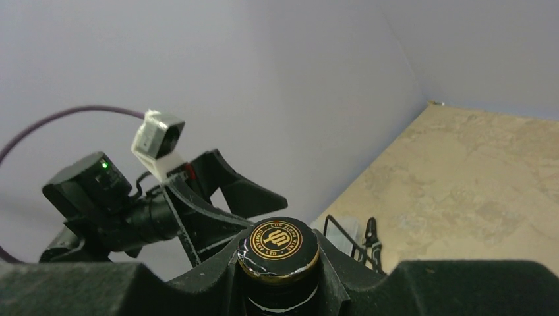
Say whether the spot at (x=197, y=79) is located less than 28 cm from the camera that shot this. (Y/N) N
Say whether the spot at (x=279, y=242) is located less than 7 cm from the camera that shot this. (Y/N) N
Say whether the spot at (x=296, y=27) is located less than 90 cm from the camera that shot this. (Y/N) Y
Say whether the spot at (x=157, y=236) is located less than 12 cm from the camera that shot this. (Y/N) N
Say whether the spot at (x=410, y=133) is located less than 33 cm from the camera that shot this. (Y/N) N
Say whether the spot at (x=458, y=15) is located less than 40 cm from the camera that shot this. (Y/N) N
